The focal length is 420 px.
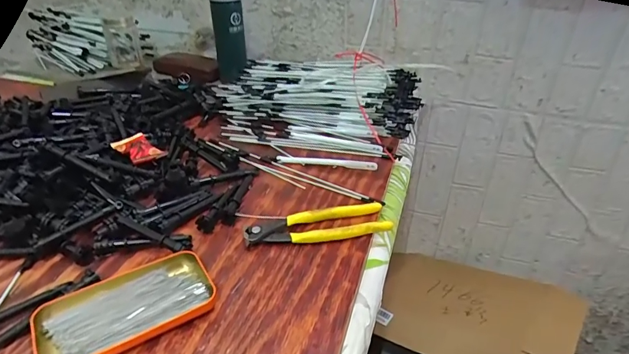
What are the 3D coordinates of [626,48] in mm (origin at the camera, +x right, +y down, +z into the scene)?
(572, -236, 764)

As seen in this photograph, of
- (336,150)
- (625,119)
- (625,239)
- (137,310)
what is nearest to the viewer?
(137,310)

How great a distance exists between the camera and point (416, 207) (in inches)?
44.22

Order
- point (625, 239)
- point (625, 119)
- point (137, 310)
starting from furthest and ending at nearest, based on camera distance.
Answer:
point (625, 239)
point (625, 119)
point (137, 310)

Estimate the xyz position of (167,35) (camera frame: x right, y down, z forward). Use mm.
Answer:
(-381, -369, 1082)

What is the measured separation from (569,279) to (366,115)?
0.827 m

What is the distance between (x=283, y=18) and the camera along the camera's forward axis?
95.7 cm

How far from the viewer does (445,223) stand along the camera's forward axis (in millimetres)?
1128

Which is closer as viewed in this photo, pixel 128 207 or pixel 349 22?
pixel 128 207

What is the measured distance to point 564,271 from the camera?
3.642 ft

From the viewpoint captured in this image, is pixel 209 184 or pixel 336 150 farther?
pixel 336 150

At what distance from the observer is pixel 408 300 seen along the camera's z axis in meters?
0.960

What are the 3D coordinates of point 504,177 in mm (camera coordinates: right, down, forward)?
(465, 1, 1021)

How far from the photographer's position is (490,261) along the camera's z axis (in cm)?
114.5

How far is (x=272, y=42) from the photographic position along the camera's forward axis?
100.8cm

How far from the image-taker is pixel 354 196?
0.540m

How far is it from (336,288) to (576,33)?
70.8cm

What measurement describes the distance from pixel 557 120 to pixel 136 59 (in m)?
0.955

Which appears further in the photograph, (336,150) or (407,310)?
(407,310)

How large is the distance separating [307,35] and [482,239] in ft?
2.285

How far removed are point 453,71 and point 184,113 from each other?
57.1cm

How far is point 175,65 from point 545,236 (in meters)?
1.008

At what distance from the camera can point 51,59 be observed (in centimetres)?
103.0
